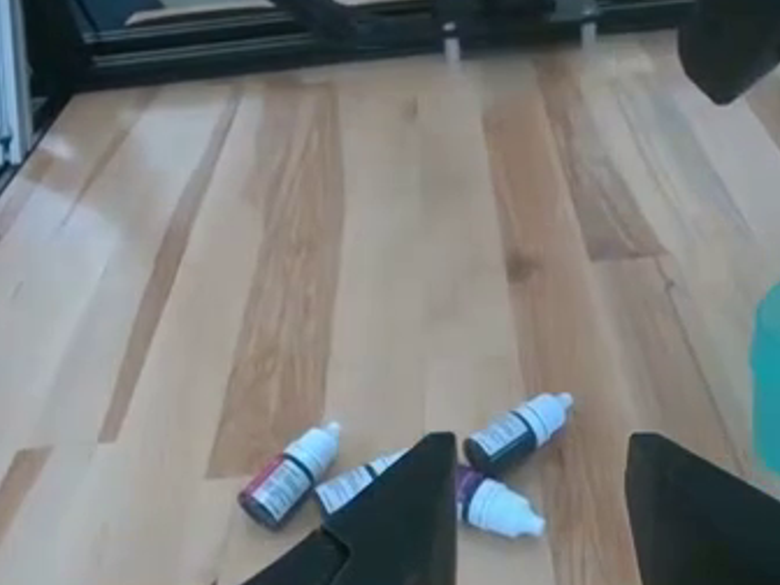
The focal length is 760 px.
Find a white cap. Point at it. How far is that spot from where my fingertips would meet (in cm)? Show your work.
Where the fingertips would meet: pixel (544, 459), depth ≈ 10.9 cm
White cap: pixel (502, 514), depth ≈ 26.6 cm
Forward = object depth − fingertip depth = 26.6 − 10.9 = 15.7 cm
Right of the fingertips ≈ 0.1 cm
Down from the fingertips ≈ 4.6 cm
Total distance = √(forward² + right² + down²) = √(15.7² + 0.1² + 4.6²) = 16.4 cm
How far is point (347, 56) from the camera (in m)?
0.60
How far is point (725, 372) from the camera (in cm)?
32.4
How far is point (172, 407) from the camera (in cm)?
33.5
